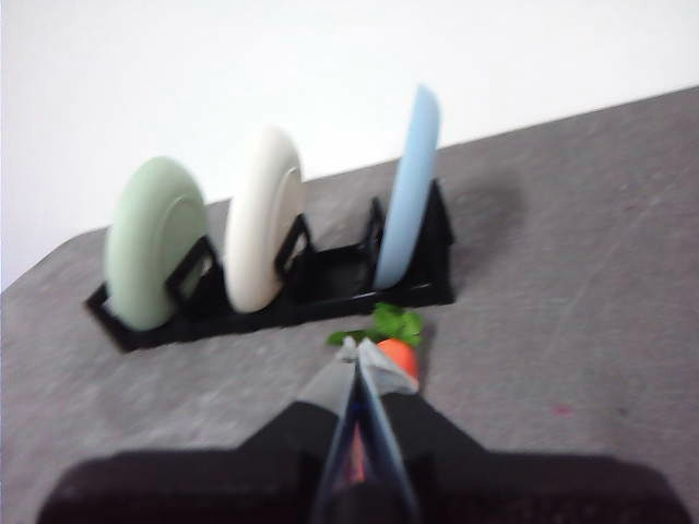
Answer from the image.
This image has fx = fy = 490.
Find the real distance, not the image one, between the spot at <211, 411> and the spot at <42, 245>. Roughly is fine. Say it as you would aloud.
eight hundred sixteen millimetres

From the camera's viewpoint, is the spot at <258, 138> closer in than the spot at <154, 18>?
yes

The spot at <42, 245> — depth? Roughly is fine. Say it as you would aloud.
one thousand forty-six millimetres

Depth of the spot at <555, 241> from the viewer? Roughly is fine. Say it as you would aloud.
four hundred eighty-seven millimetres

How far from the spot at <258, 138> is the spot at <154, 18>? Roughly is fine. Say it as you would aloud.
four hundred sixty-eight millimetres

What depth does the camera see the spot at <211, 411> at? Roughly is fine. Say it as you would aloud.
four hundred fifty-two millimetres

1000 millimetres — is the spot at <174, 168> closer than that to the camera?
yes

